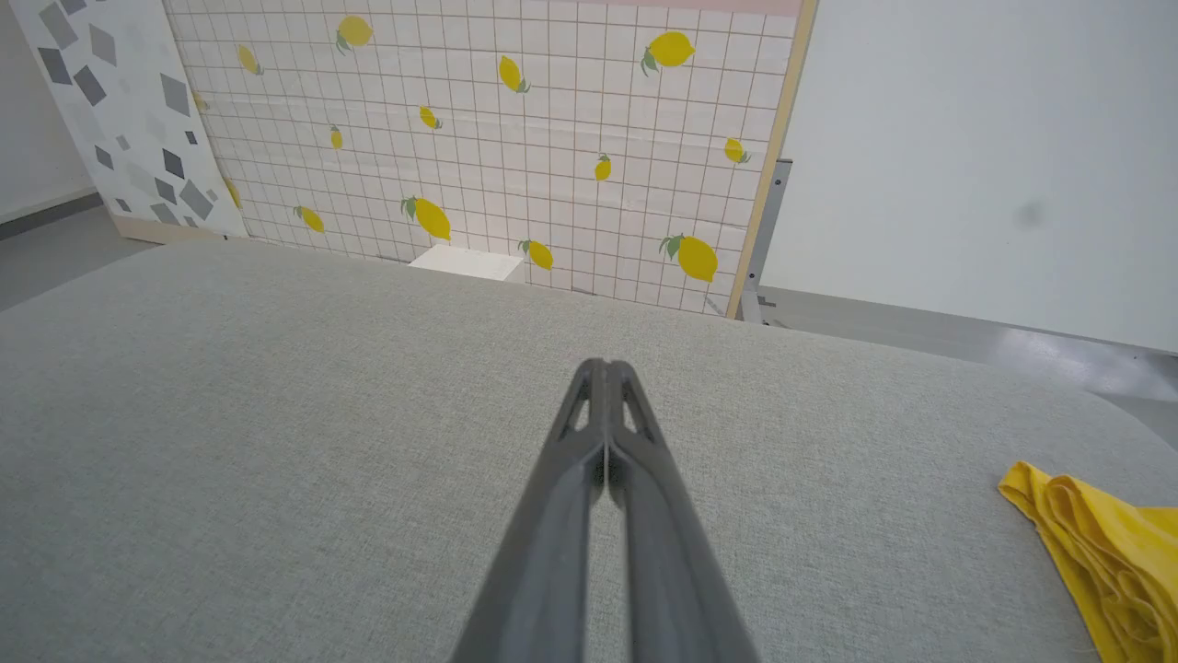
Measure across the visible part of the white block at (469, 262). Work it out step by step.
Real size: about 23.5 cm
Edges: (422, 255), (525, 271)
Size in the image = sqrt((525 - 422)^2 + (271 - 255)^2) = 104 px
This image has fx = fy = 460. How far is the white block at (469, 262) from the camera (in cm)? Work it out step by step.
Depth = focal length * real size / size in the image = 460 * 23.5 / 104 = 103.9 cm
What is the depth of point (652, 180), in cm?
85.0
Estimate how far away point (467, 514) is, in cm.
24.2
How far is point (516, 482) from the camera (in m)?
0.259
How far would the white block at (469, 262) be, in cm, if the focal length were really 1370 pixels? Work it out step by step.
Depth = focal length * real size / size in the image = 1370 * 23.5 / 104 = 309.6 cm
